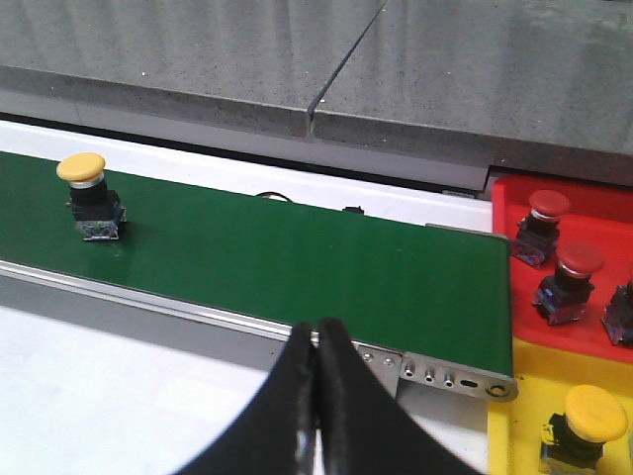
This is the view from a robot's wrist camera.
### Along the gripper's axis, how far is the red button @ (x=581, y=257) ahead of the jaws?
11.3 inches.

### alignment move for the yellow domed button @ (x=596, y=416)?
Right by 6.9 inches, then down by 5.9 inches.

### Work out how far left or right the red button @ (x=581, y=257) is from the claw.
Right by 8.8 inches.

